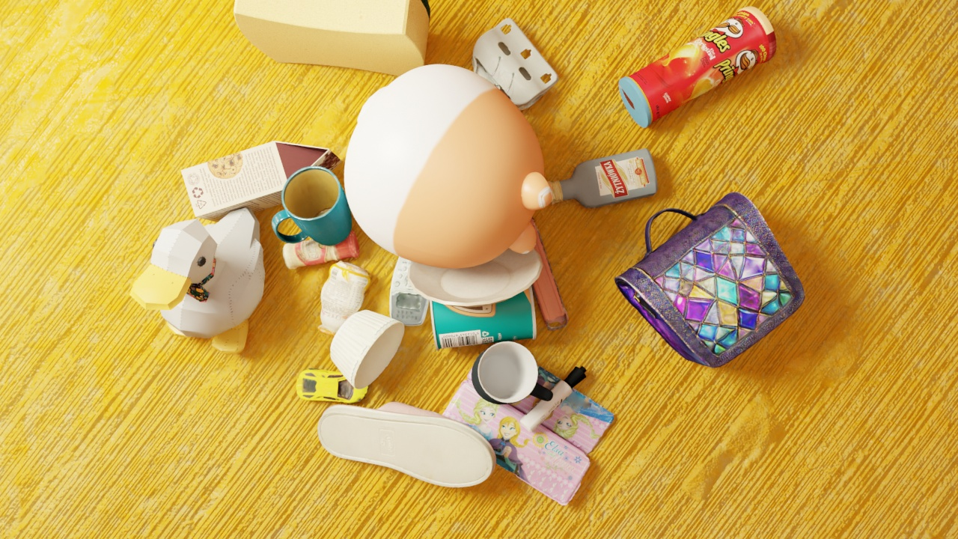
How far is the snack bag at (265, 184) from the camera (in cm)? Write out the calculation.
Edges: (190, 201), (337, 156)
Actual size ≈ 22.5 cm
Size in pixels = √((337 − 190)² + (201 − 156)²) = 154 px
Focal length ≈ 690 px
Distance = focal length × actual size ÷ size in pixels = 690 × 22.5 ÷ 154 = 100.8 cm
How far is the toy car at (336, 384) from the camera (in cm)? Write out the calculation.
Edges: (296, 382), (368, 388)
Actual size ≈ 10.9 cm
Size in pixels = √((368 − 296)² + (388 − 382)²) = 72 px
Distance = focal length × actual size ÷ size in pixels = 690 × 10.9 ÷ 72 = 104.5 cm
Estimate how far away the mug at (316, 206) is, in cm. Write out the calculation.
Edges: (272, 219), (352, 219)
Actual size ≈ 11.3 cm
Size in pixels = 352 − 272 = 80 px
Distance = focal length × actual size ÷ size in pixels = 690 × 11.3 ÷ 80 = 97.5 cm
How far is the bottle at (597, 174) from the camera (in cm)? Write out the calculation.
Edges: (553, 192), (654, 170)
Actual size ≈ 15.7 cm
Size in pixels = √((654 − 553)² + (192 − 170)²) = 103 px
Distance = focal length × actual size ÷ size in pixels = 690 × 15.7 ÷ 103 = 105.2 cm
